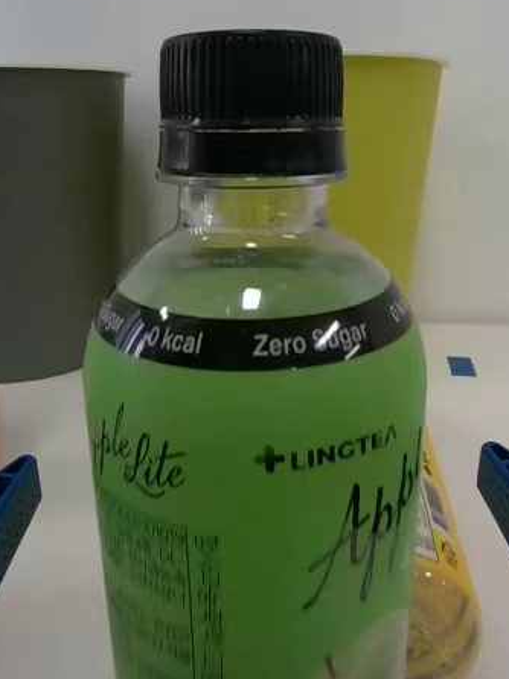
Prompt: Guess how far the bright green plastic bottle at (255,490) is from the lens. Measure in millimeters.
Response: Approximately 88 mm

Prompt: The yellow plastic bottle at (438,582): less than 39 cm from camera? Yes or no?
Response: Yes

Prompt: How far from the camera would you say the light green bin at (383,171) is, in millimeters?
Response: Approximately 371 mm

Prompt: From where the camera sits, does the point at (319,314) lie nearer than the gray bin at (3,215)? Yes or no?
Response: Yes

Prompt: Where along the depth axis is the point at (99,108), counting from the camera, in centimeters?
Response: Approximately 42.3 cm

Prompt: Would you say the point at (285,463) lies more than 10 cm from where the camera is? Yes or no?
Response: No

